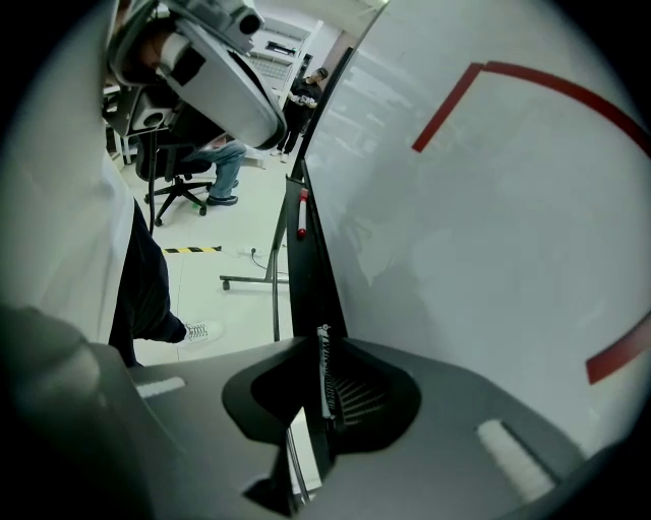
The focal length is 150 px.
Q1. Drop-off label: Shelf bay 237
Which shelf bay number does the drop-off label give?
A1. The label gives shelf bay 237.

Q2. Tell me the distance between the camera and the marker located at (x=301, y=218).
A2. approx. 210mm

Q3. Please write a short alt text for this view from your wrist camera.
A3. A wide-angle view from a robot's gripper beside a whiteboard with red lines, with people in a bright room behind it.

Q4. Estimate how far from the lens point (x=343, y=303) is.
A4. approx. 141mm

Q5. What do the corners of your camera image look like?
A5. Dark, with heavy vignetting.

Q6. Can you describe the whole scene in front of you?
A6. A large whiteboard with thick red lines on it fills the right side of the view, with a dark ledge along its edge. On the left are a white surface, part of a robot-like machine, and people in the background, one of them seated on a black office chair. A grey gripper spans the bottom of the picture.

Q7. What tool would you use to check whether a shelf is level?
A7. A spirit level.

